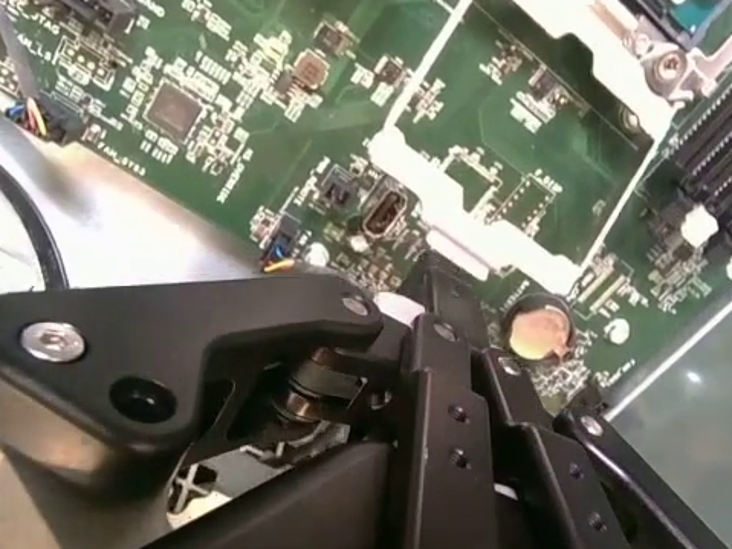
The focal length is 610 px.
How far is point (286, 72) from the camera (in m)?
0.154
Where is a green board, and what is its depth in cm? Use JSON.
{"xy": [225, 25], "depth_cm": 14.8}
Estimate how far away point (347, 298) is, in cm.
11.3
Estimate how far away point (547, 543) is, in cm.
8.4
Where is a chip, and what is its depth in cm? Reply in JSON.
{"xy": [173, 112], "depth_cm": 15.7}
